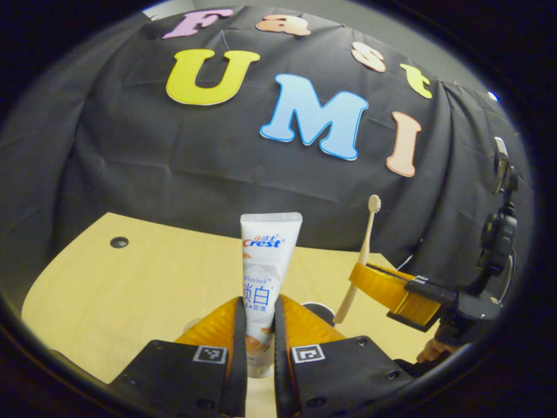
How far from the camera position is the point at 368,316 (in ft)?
1.303

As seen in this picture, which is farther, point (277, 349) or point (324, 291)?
point (324, 291)

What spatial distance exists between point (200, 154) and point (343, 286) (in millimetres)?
724

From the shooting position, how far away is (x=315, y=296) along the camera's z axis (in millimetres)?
449

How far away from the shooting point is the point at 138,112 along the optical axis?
1.643ft

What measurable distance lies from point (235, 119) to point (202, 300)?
666mm

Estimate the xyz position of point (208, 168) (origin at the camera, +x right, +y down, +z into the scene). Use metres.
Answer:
(-0.262, -0.176, 0.653)

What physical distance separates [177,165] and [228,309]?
26.77 inches

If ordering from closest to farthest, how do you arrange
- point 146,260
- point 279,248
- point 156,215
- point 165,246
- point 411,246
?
1. point 279,248
2. point 146,260
3. point 165,246
4. point 156,215
5. point 411,246

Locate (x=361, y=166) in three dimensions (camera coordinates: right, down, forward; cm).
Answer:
(35.9, -20.8, 72.8)

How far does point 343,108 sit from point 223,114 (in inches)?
19.41

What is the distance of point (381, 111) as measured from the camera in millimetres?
648

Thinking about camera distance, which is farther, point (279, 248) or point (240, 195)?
point (240, 195)

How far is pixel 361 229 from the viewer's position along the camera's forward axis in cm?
84.1

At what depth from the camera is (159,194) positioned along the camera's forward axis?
641 mm

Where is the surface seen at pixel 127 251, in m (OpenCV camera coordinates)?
(-0.412, 0.131, 0.376)

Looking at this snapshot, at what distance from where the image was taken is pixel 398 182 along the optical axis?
0.754m

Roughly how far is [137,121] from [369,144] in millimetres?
986

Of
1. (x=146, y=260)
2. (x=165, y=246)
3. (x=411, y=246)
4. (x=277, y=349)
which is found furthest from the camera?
(x=411, y=246)

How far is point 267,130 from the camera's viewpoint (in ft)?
2.115

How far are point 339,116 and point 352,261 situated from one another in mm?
676

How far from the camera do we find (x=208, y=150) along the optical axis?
62.8 cm
